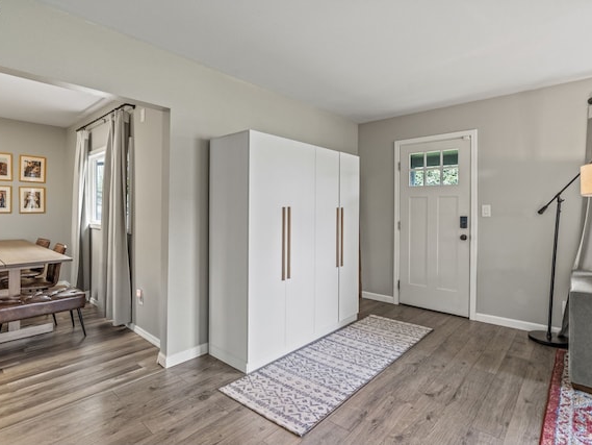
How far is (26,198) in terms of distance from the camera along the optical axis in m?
5.17

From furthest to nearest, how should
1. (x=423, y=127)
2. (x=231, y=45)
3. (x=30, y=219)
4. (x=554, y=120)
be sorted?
1. (x=30, y=219)
2. (x=423, y=127)
3. (x=554, y=120)
4. (x=231, y=45)

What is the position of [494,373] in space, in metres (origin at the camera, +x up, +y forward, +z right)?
(-1.18, 2.69, 1.55)

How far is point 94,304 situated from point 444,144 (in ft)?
16.2

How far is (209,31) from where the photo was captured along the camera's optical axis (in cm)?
240

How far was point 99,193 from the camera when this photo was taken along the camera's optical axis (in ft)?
15.5

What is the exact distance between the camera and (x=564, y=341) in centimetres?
325

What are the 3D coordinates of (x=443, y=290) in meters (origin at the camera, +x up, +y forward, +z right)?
(-0.83, 4.20, 1.81)

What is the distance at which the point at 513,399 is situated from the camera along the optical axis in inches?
91.7

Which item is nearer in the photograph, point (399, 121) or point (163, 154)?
point (163, 154)

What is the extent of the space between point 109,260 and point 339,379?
2847 mm

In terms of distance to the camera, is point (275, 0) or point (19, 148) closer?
point (275, 0)

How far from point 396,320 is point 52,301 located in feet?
11.8

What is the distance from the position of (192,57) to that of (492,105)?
322cm

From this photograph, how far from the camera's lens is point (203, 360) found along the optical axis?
9.39ft

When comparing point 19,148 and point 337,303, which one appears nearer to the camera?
point 337,303

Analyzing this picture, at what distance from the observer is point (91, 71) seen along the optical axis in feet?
7.31

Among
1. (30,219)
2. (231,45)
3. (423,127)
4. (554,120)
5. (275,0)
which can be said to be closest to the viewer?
(275,0)

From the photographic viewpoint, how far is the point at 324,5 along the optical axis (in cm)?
210

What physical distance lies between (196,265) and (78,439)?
140 cm

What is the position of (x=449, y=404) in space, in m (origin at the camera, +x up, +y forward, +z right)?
(-1.20, 2.26, 1.02)

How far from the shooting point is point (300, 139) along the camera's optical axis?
4.01 meters

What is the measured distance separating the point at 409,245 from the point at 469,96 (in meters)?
1.87
